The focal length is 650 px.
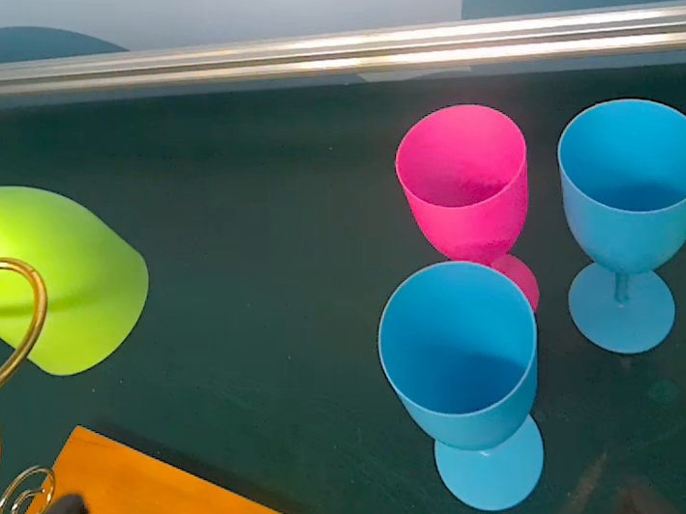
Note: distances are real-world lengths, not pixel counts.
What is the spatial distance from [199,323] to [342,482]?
0.194 metres

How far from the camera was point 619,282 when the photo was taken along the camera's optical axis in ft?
1.619

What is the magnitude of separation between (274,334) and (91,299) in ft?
0.764

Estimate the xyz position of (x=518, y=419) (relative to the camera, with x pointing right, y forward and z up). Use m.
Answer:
(0.094, 0.368, -0.079)

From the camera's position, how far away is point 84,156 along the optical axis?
0.784m

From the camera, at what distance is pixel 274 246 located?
63.3cm

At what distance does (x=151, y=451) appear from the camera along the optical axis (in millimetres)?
559

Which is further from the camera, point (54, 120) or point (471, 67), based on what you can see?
point (54, 120)

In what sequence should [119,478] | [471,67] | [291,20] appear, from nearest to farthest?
[119,478] < [471,67] < [291,20]

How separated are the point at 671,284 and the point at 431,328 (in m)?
0.228

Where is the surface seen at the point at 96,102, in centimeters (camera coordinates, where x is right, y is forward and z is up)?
(-32.4, 83.2, 19.3)

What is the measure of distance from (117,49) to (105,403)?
1.329ft

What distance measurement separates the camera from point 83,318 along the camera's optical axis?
14.47 inches

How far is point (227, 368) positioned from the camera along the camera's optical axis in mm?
580

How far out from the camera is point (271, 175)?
68.2 centimetres

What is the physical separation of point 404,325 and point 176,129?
477 mm

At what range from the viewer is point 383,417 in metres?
0.521

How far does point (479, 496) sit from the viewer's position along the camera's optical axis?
47.4 centimetres

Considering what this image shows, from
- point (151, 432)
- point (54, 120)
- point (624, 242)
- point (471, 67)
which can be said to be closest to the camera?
point (624, 242)

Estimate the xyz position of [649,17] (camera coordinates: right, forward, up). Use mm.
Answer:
(275, 563, 203)

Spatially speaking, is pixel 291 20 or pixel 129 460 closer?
pixel 129 460

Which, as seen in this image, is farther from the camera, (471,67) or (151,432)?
(471,67)

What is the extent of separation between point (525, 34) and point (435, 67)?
0.093 meters
